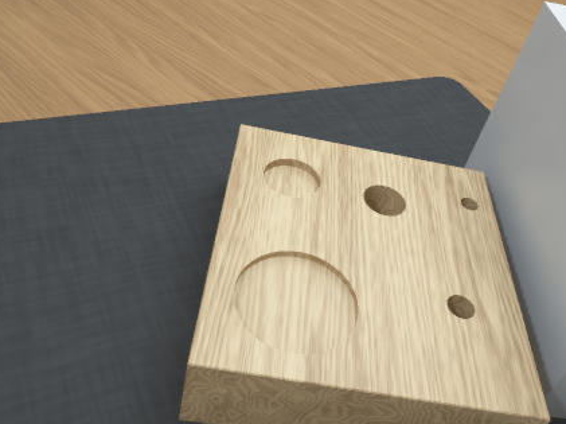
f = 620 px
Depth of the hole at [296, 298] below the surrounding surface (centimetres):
0.4
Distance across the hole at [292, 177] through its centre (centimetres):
2.9
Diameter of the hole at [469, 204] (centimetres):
1.0
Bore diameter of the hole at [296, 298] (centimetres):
5.2
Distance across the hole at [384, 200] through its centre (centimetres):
2.2
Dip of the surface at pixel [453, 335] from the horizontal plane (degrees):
0
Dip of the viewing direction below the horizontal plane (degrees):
43
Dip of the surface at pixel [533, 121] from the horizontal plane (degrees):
90
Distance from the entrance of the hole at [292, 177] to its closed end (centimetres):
0.5
